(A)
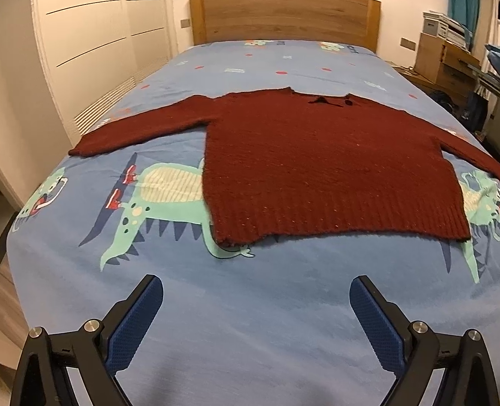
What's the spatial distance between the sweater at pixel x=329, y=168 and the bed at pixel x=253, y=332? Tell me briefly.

I get 10.3 in.

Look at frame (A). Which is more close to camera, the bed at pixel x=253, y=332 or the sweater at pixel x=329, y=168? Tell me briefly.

Pretty sure it's the bed.

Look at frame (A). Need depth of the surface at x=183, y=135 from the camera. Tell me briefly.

Roughly 17.8 in from the viewpoint.

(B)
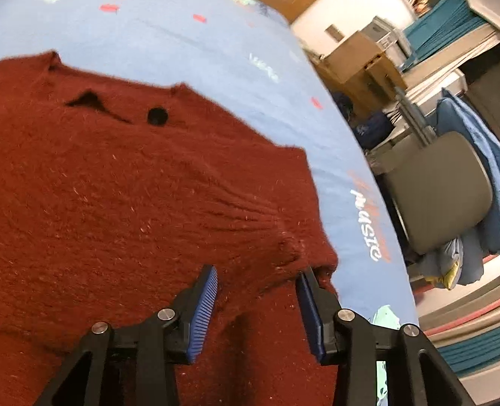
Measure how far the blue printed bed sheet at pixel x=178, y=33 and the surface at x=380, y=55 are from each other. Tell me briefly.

It's about 55.6 in.

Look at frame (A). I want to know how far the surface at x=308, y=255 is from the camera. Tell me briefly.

Maybe 10.5 in.

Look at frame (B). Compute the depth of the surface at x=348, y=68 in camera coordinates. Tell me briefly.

About 53.4 in from the camera.

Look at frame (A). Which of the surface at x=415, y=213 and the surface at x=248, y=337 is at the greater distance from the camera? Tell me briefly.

The surface at x=415, y=213 is farther.

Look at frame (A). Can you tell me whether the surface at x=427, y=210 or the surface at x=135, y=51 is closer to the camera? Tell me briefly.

That would be the surface at x=427, y=210.

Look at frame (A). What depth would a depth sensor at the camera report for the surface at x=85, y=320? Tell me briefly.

It's about 8.3 in away.

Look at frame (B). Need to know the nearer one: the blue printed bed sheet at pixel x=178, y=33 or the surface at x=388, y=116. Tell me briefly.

It's the blue printed bed sheet at pixel x=178, y=33.

